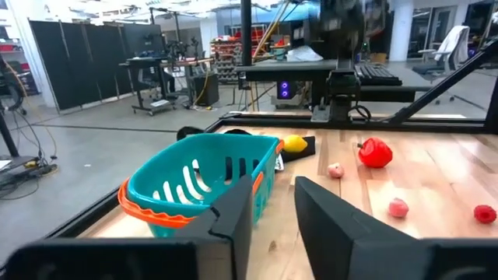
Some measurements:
Getting the TCP in line with the red toy strawberry located at (485, 213) takes 0.31 m right and 0.15 m down.
Aligning the TCP with the red pepper located at (374, 152) requires a shift to the right.
The distance between the camera and the red toy strawberry located at (485, 213) comes out to 0.34 m.
